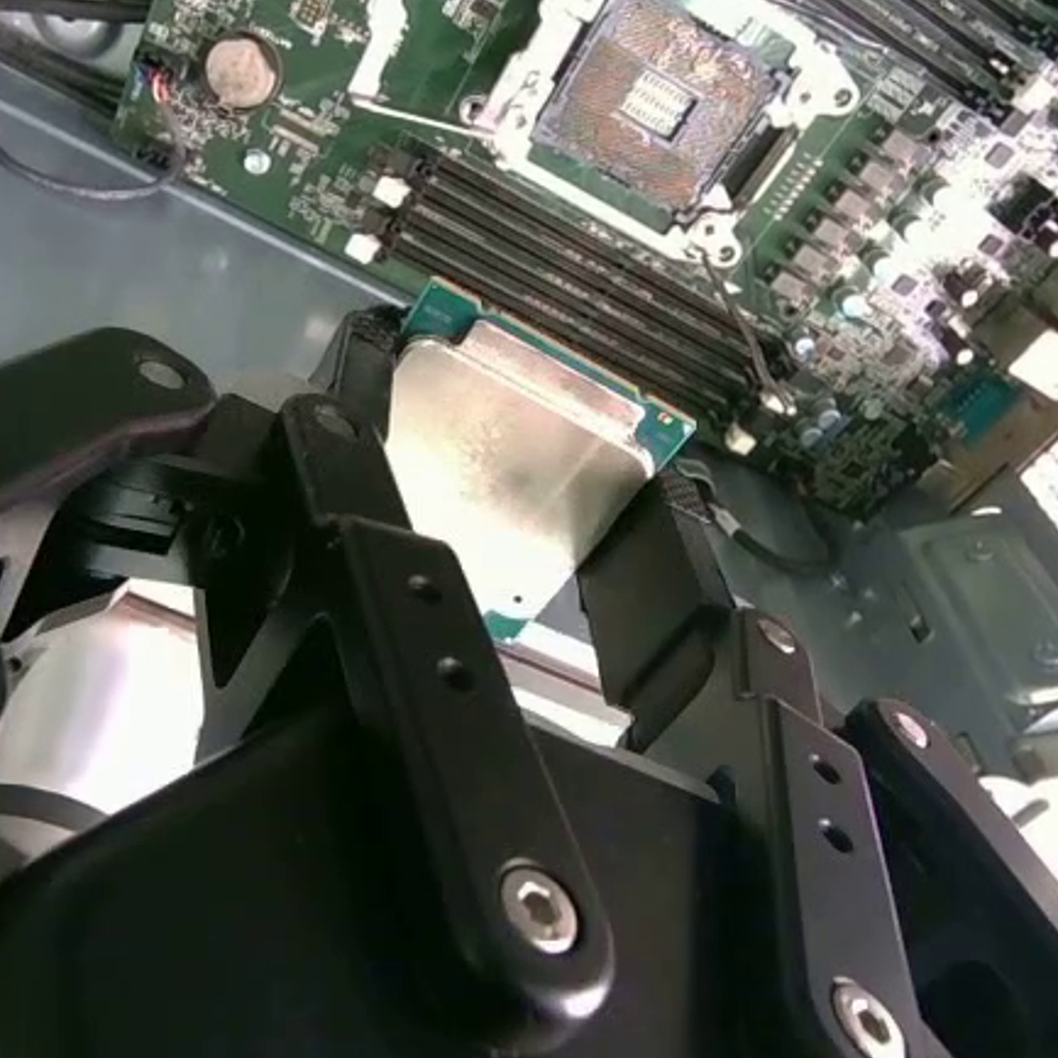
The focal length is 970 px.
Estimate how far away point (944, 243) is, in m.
0.31
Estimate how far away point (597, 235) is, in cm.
31.3
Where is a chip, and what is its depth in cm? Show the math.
Pixel: (656, 101)
Opposite edges: (575, 54), (736, 151)
Apparent span = sqrt((736 - 575)^2 + (151 - 54)^2) = 188 px
Physical span: about 5.8 cm
Depth = focal length * physical span / apparent span = 970 * 5.8 / 188 = 29.9 cm
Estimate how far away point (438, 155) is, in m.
0.30
